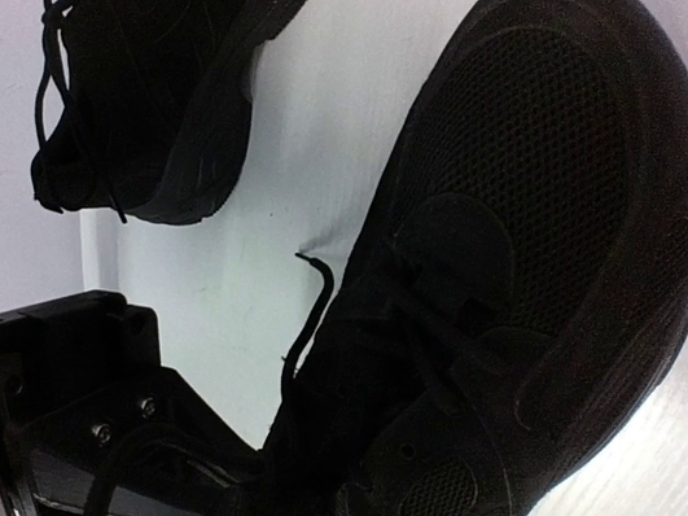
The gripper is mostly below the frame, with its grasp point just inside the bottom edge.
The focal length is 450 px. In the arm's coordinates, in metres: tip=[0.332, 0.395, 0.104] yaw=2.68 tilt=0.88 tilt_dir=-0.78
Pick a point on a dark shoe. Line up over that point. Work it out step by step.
Dark shoe: pixel (149, 141)
Going straight down, the gripper lands at: (356, 467)
Offset right in the picture ≈ -0.159 m
Offset up in the picture ≈ 0.091 m
Picture right, in the arm's axes = (cos(yaw), sin(yaw)) = (cos(2.68), sin(2.68)) = (-0.895, 0.445)
Picture up, in the arm's axes = (-sin(yaw), cos(yaw)) = (-0.445, -0.895)
Move = offset right · picture right + offset up · picture up = -0.159 · (-0.895, 0.445) + 0.091 · (-0.445, -0.895) = (0.102, -0.152) m
New position = tip + move = (0.332, 0.395) + (0.102, -0.152) = (0.434, 0.243) m
Distance to move = √(0.102² + (-0.152)²) = 0.183 m
Lined up already (within 0.02 m)? 0.183 ≥ 0.02, so no
